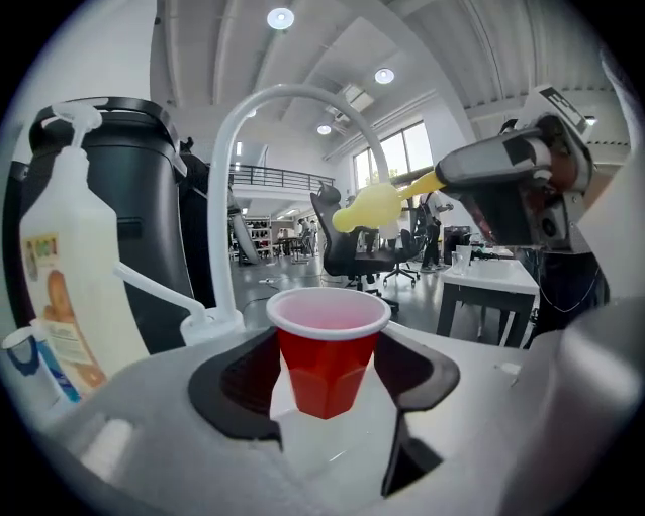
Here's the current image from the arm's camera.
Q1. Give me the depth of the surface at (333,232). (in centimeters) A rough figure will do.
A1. 118 cm

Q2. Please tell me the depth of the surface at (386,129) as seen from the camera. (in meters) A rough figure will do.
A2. 3.82 m

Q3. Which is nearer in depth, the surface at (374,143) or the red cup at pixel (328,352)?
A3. the red cup at pixel (328,352)

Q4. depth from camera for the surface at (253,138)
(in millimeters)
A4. 4287 mm

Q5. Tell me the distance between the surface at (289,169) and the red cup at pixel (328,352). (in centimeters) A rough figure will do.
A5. 638 cm

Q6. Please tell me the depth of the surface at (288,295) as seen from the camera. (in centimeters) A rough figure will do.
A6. 11 cm

